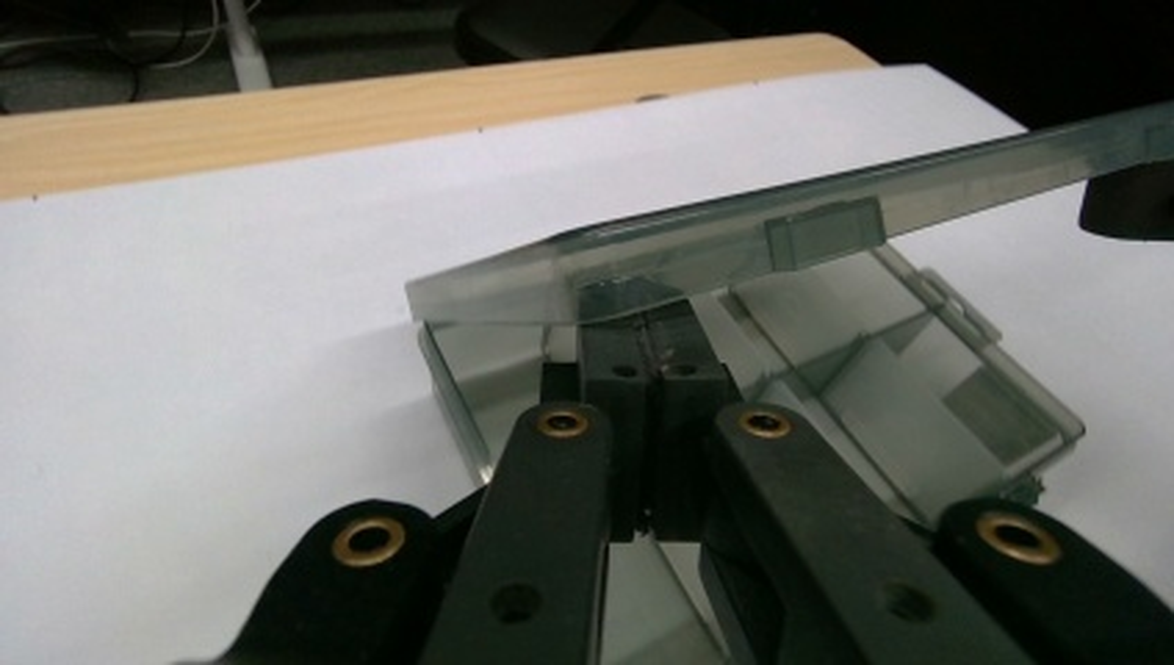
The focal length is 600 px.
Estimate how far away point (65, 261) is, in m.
0.233
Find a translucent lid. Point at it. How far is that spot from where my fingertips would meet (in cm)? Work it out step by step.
Where the fingertips would meet: pixel (641, 367), depth ≈ 11.2 cm
Translucent lid: pixel (721, 242), depth ≈ 8.8 cm
Ahead = object depth − fingertip depth = 8.8 − 11.2 = -2.4 cm
Right of the fingertips ≈ 0.9 cm
Down from the fingertips ≈ -2.0 cm
Distance = √(ahead² + right² + down²) = √((-2.4)² + 0.9² + (-2.0)²) = 3.3 cm
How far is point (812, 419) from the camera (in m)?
0.243
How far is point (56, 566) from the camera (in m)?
0.168
